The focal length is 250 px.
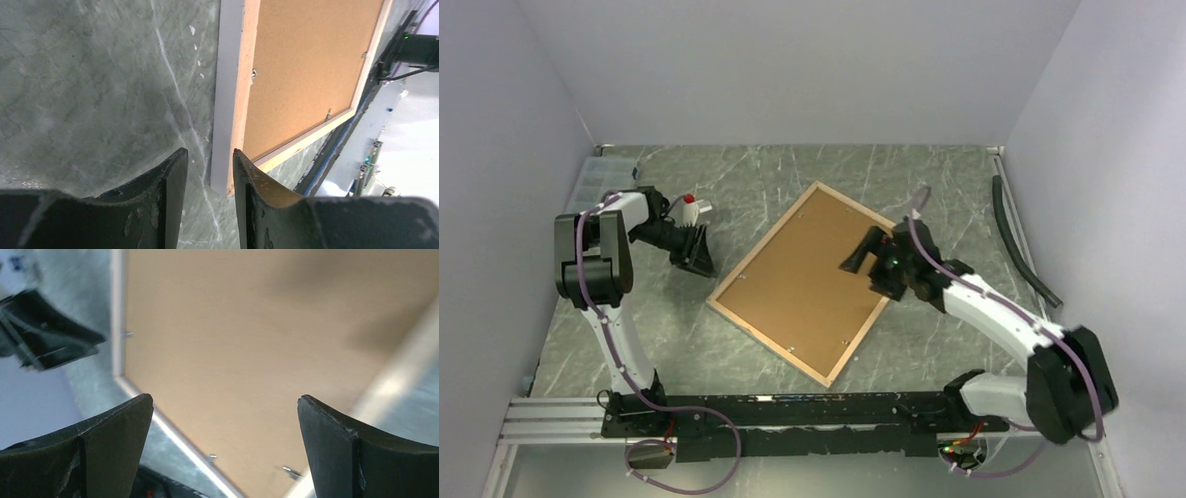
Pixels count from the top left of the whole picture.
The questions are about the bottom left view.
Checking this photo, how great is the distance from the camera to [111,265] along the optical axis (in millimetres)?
359

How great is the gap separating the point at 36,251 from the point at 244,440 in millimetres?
577

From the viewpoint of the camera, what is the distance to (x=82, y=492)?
85mm

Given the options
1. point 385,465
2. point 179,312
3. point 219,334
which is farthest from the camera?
point 179,312

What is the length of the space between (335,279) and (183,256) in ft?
0.519

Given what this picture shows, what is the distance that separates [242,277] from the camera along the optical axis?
0.729ft

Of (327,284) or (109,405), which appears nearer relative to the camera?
(327,284)

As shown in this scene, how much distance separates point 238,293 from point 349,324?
0.334 ft

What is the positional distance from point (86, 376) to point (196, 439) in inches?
14.12

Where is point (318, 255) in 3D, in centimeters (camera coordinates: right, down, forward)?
(7.1, -8.4, 17.4)

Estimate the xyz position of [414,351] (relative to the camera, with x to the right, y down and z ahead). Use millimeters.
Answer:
(127, -14, 155)

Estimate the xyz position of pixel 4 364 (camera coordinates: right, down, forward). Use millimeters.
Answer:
(-507, -21, 622)

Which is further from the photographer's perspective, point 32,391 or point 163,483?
point 32,391

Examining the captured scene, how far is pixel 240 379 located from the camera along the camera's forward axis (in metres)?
0.264

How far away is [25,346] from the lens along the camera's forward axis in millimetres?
363

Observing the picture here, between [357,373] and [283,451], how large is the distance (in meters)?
0.114

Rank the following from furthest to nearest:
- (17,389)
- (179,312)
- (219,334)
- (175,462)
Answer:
(17,389) > (175,462) > (179,312) > (219,334)

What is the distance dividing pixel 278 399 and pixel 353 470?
158 millimetres

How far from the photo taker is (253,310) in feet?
0.742

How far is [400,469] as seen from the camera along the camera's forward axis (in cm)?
5.6

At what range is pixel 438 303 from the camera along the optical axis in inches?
5.47

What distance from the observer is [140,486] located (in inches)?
21.18

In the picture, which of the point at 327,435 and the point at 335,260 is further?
the point at 335,260
